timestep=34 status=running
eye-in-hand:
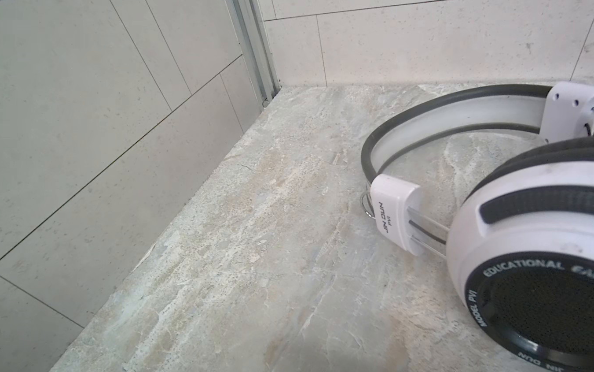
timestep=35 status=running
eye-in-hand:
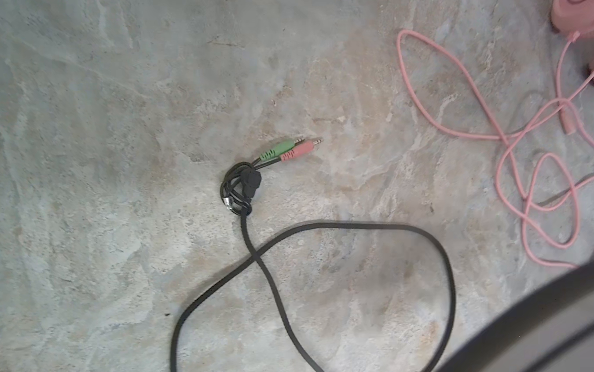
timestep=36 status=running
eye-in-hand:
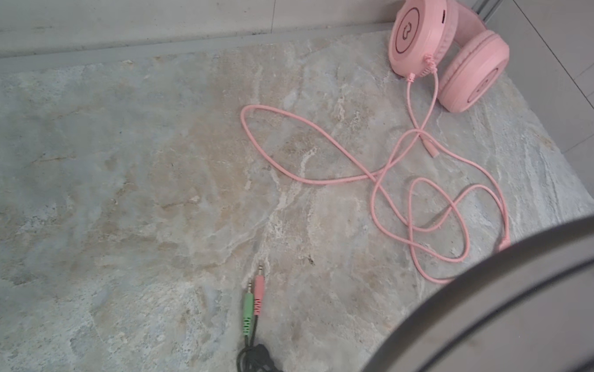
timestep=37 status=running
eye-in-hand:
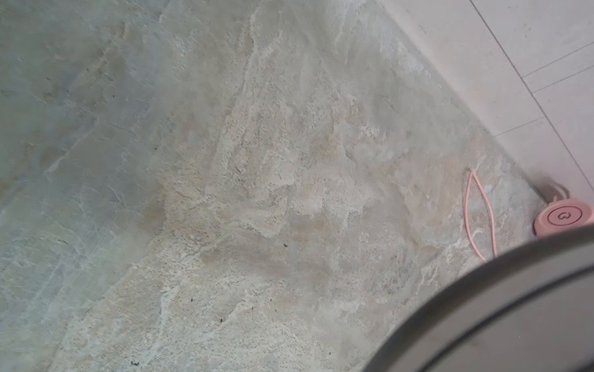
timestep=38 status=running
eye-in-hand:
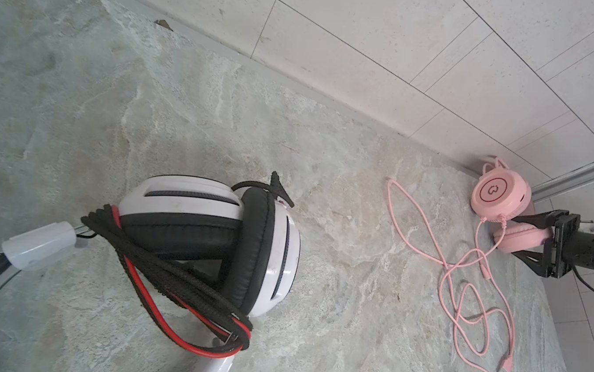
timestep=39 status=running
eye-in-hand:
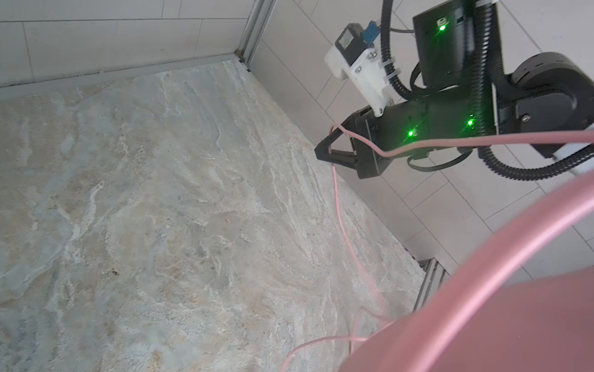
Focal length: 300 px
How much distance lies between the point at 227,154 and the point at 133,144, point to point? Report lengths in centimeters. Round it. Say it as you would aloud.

sixteen centimetres

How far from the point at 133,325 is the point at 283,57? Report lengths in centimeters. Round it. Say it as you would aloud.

sixty-seven centimetres

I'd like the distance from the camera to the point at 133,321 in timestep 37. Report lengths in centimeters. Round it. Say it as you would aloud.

twenty centimetres

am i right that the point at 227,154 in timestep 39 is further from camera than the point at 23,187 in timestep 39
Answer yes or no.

yes

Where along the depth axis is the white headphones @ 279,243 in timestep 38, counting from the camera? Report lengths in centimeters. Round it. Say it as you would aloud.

twenty-two centimetres

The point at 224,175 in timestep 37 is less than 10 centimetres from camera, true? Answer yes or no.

no

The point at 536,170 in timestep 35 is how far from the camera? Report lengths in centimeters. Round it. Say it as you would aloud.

thirty-three centimetres

